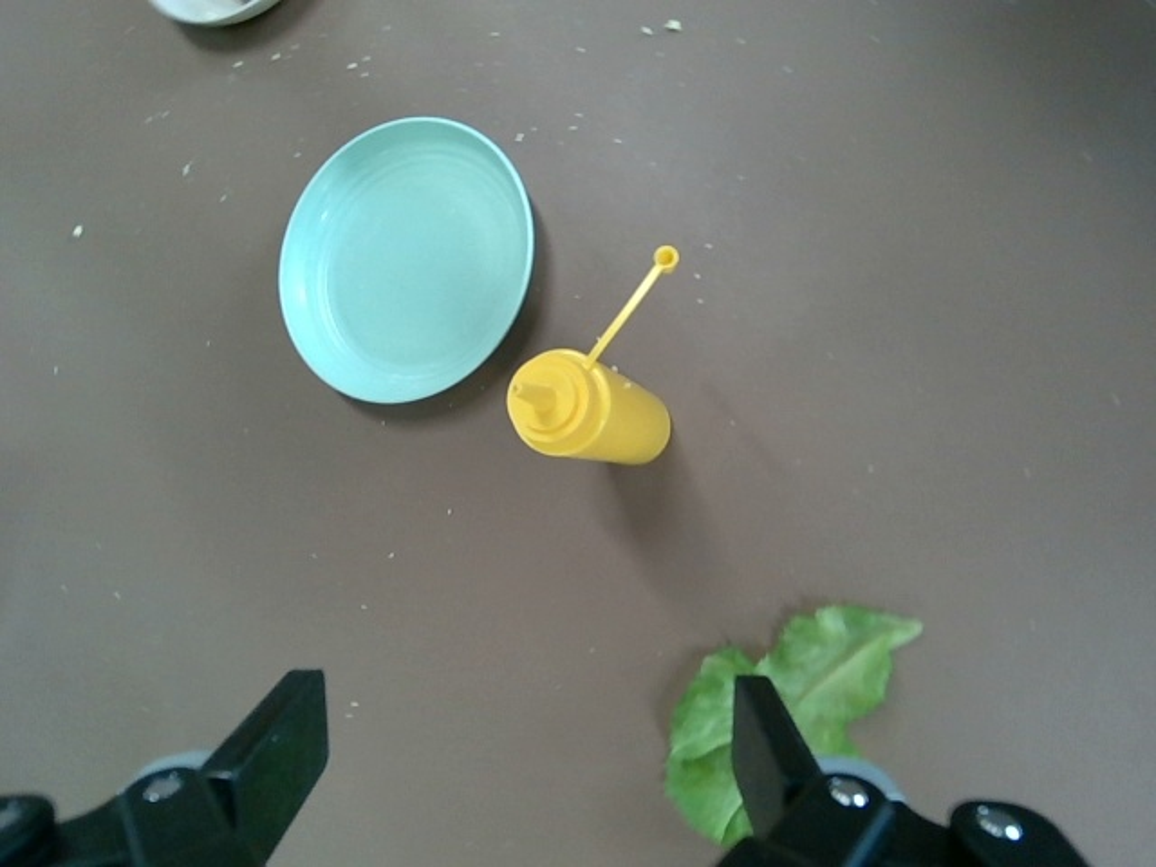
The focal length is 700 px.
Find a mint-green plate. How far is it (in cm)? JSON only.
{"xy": [407, 251], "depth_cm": 49.6}
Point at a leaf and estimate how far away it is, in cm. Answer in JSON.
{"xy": [828, 663], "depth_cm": 38.7}
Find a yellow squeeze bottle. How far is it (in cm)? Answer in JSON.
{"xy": [575, 407], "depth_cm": 29.2}
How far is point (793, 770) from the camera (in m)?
0.114
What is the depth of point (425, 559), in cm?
48.0
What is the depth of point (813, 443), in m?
0.407
